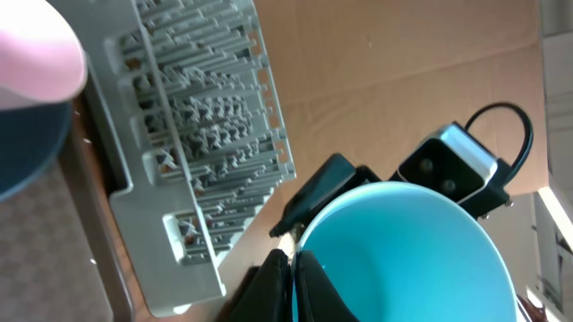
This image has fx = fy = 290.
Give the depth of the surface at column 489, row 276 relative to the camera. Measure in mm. Looks like 104 millimeters.
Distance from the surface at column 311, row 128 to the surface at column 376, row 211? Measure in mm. Approximately 819 millimeters.
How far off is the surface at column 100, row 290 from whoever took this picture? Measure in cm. Roughly 29.0 centimeters.
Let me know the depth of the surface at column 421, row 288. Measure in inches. Approximately 4.9 inches.
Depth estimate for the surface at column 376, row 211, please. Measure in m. The camera is 0.123 meters from the surface at column 376, row 211.
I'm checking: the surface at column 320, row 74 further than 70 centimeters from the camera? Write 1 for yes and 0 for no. 1
